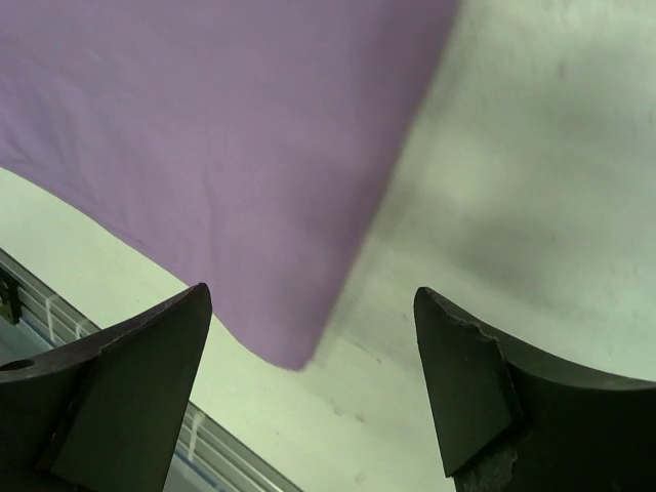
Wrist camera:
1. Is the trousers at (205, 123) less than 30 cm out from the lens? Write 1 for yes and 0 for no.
1
